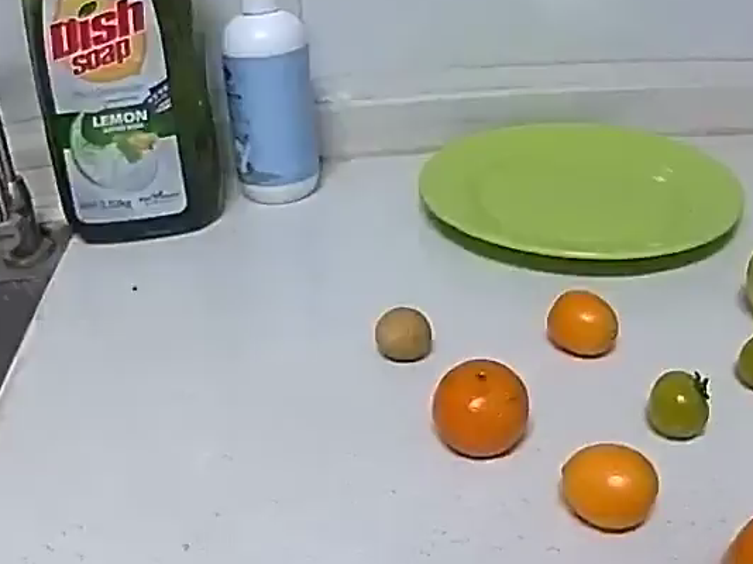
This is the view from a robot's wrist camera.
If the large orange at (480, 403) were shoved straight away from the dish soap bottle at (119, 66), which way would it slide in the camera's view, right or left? right
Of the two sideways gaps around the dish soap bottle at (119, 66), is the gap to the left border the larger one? no
